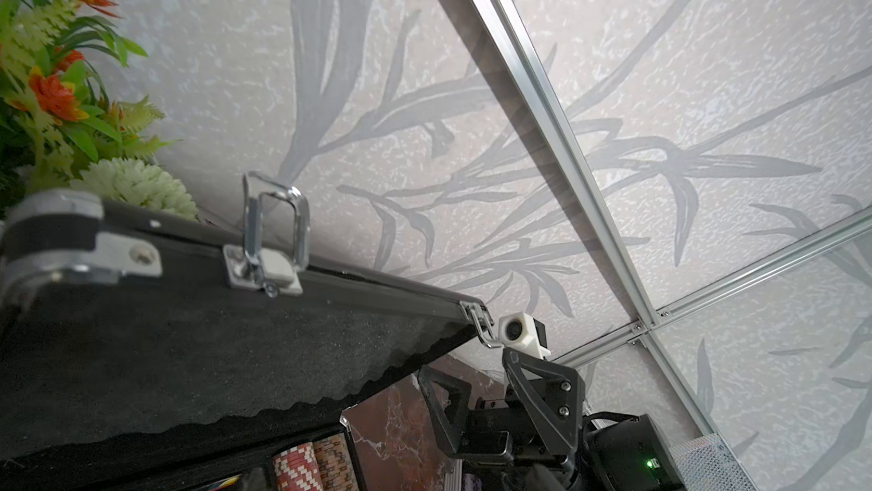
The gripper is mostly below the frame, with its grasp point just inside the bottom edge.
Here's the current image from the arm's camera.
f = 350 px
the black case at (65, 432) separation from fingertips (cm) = 21.9
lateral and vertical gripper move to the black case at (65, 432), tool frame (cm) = left by 19.4, down by 6.7
